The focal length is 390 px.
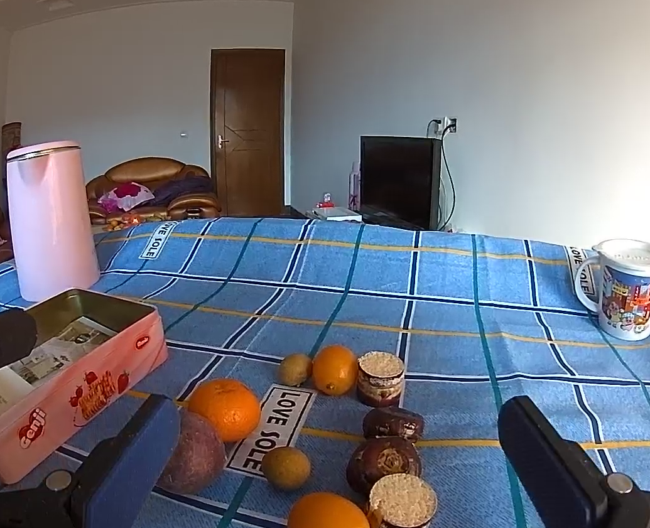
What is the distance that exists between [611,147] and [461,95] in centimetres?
83.6

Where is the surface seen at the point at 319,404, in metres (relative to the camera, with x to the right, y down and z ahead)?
(-0.004, 0.102, 0.270)

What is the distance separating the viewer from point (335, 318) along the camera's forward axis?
401 millimetres

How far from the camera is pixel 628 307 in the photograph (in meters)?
0.324

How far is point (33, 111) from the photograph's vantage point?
3.234 m

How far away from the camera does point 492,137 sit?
4.818 feet

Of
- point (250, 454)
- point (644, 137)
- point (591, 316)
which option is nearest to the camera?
point (250, 454)

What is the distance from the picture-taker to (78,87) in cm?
338.5

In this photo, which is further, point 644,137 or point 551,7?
point 551,7

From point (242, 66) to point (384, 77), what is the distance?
2524mm

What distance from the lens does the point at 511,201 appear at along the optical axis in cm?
141.8

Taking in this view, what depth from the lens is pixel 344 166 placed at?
3038 millimetres

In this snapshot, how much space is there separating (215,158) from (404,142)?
3.060 meters

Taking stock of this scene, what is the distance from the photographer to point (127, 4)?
128.23 inches

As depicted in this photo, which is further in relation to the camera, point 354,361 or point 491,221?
point 491,221

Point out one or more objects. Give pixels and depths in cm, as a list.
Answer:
- blue checked tablecloth (460, 307): 42.4 cm

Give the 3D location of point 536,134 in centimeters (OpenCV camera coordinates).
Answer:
(78.6, -49.9, 124.0)

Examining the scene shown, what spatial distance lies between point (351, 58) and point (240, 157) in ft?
6.966
